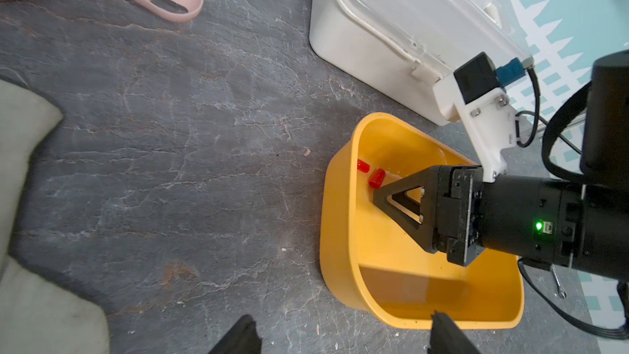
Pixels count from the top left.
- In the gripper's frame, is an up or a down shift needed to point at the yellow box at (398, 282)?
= down
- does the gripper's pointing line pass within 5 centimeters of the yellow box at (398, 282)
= no
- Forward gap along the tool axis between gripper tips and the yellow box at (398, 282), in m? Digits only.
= 0.132
